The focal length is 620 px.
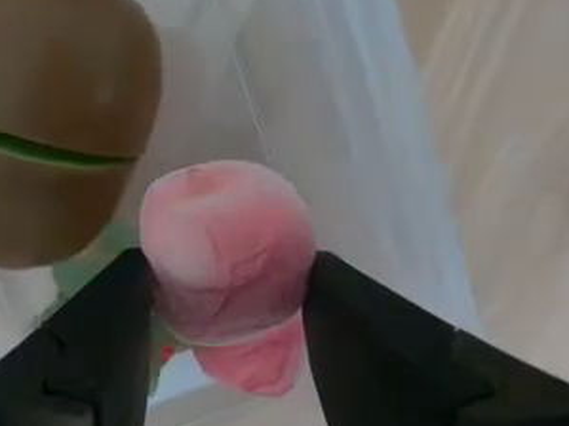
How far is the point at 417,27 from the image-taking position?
16.8 centimetres

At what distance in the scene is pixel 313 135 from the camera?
16.8 centimetres

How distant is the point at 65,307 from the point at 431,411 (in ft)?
0.15

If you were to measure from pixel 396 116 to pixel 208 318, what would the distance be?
9.4 centimetres

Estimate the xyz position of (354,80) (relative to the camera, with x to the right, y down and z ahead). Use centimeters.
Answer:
(1.8, -3.5, 16.7)

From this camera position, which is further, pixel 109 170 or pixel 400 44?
pixel 400 44

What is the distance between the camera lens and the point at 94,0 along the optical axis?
11.2cm

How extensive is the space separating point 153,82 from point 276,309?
53 mm

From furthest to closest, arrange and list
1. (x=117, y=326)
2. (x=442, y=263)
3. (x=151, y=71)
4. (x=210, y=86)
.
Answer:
(x=442, y=263) → (x=210, y=86) → (x=151, y=71) → (x=117, y=326)

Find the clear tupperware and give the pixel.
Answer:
[366, 78]

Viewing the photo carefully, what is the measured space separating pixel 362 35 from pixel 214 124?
0.149ft

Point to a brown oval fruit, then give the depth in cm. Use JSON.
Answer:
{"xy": [25, 135], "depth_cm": 10.7}

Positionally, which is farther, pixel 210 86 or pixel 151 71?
pixel 210 86

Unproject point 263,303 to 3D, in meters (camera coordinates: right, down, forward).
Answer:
(-0.004, 0.015, 0.101)

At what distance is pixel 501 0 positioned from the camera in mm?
172

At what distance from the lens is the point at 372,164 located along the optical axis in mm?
174

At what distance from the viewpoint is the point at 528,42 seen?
0.18 m

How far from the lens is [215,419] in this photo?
18.0 centimetres

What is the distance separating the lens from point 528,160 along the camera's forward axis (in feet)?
0.60
